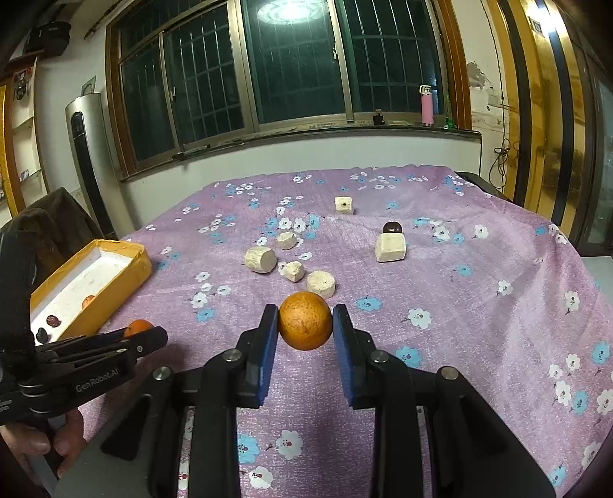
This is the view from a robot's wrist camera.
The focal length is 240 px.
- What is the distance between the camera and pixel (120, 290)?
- 25.7 cm
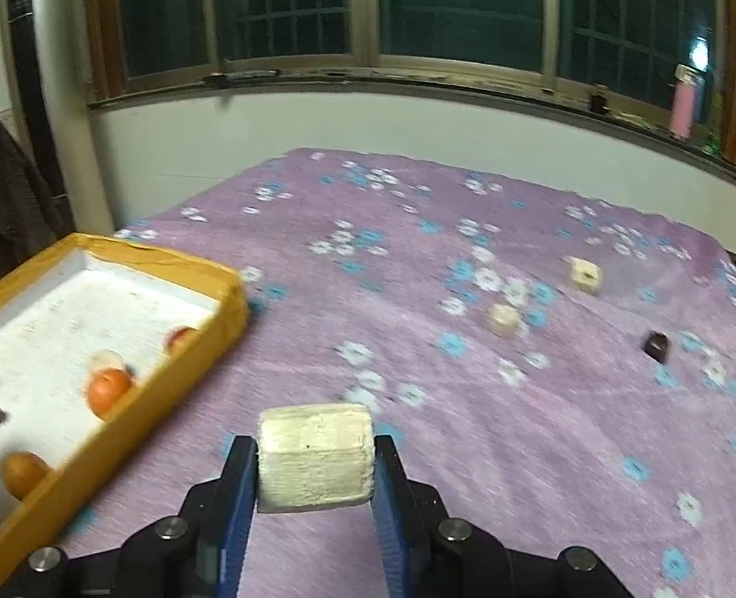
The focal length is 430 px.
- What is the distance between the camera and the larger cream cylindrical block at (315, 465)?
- 9.9 cm
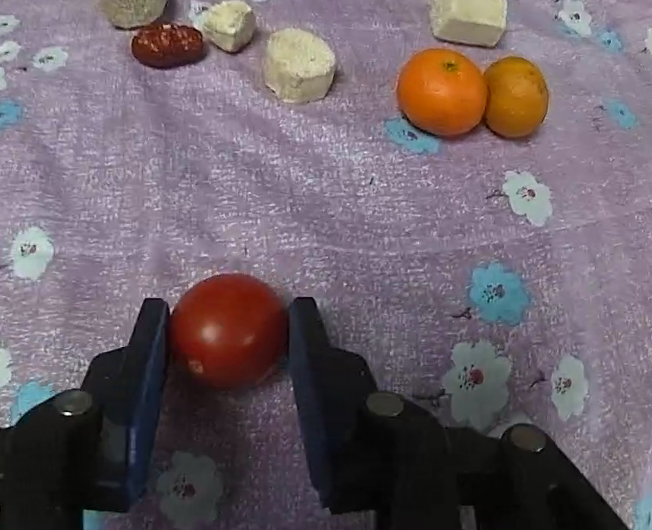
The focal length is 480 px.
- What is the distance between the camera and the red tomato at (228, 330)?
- 11.0 cm
